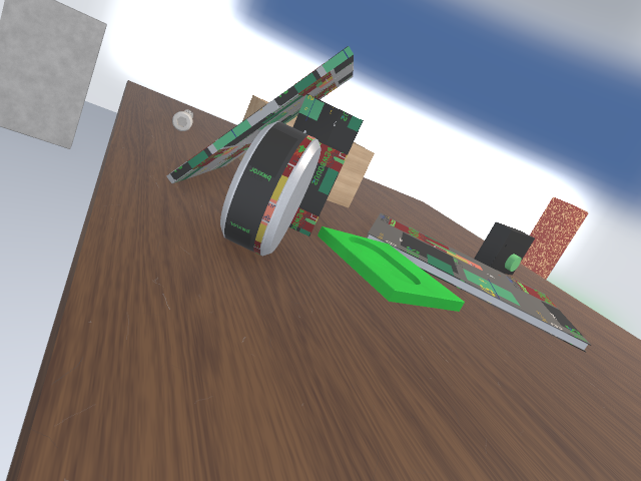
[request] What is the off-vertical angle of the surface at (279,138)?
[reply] Around 56 deg.
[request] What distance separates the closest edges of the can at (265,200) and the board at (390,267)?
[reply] Around 6.3 cm.
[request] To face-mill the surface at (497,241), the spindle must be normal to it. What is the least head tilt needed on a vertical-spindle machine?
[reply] Around 90 deg.
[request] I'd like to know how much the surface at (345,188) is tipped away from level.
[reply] Around 90 deg.
